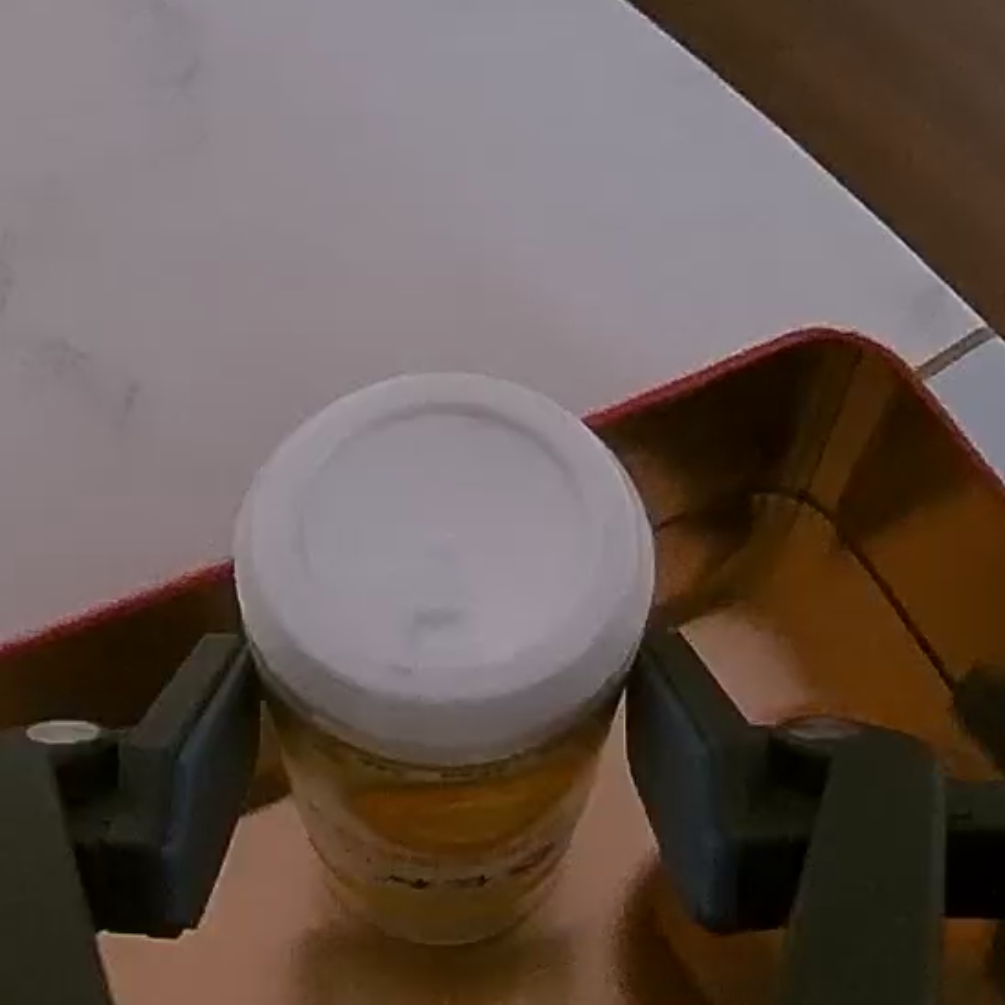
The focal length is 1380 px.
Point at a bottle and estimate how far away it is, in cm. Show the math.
Location: (439, 552)
Opposite edges: (236, 580), (613, 716)
Size in the image = √((613 - 236)² + (716 - 580)²) = 401 px
Physical size ≈ 4.2 cm
Distance from the camera = focal length × physical size / size in the image = 1380 × 4.2 / 401 = 14.5 cm
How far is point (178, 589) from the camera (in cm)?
19.8
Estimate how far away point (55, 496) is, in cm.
28.0
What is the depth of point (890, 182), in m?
1.413
